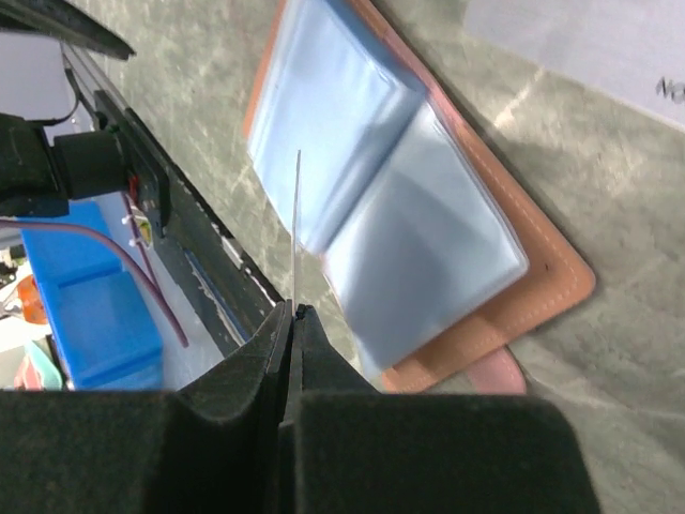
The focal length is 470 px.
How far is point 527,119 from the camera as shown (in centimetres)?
12.8

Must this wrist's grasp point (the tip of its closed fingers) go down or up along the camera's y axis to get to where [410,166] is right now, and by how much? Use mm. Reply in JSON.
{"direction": "up", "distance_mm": 47}

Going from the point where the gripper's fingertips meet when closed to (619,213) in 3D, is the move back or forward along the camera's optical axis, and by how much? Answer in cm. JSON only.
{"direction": "back", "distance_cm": 3.3}

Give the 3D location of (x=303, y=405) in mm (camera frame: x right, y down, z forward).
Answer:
(-3, 11, 33)

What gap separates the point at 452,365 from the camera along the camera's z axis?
173 millimetres

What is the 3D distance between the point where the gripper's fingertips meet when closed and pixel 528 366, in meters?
0.075

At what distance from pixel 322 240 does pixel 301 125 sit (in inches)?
1.95

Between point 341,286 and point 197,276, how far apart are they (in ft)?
0.712

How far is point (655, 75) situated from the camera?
96 millimetres

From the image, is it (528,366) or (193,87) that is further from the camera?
(193,87)

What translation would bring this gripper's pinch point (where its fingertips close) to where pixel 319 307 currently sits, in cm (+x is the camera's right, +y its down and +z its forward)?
(0.3, 0.9, 9.7)

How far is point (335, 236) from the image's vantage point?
0.649ft

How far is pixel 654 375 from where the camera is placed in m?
0.120

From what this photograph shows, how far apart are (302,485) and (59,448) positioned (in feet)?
0.054

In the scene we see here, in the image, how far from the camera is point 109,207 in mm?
624

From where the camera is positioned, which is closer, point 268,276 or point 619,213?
point 619,213

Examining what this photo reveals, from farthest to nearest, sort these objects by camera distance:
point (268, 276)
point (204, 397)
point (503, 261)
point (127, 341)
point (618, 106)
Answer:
point (127, 341) → point (268, 276) → point (503, 261) → point (618, 106) → point (204, 397)

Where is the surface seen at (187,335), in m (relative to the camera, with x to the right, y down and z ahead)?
(-0.160, 0.081, 0.470)

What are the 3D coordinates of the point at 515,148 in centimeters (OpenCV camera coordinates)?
(4.8, -3.0, 13.3)

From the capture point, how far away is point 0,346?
8.993 feet

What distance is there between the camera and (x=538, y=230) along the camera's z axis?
0.130 metres

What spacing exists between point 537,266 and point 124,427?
0.122 m

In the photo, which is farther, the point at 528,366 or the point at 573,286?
the point at 528,366

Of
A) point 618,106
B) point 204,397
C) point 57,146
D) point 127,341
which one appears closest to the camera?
point 204,397

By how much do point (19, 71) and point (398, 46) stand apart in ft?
2.183

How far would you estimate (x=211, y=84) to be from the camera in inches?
10.88

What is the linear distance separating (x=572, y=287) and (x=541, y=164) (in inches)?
1.33
